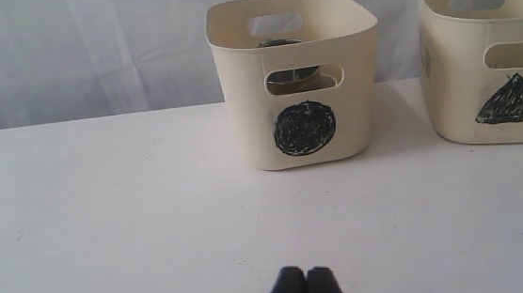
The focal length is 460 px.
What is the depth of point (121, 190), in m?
0.526
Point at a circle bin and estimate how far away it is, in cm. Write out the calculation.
Location: (287, 127)
Edge pixels: (223, 89), (374, 68)
Apparent size = sqrt((374 - 223)^2 + (89 - 68)^2) = 152 px
Actual size: about 15.8 cm
Distance from the camera = focal length * actual size / apparent size = 460 * 15.8 / 152 = 47.8 cm
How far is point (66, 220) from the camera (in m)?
0.484
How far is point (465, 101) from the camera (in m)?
0.496
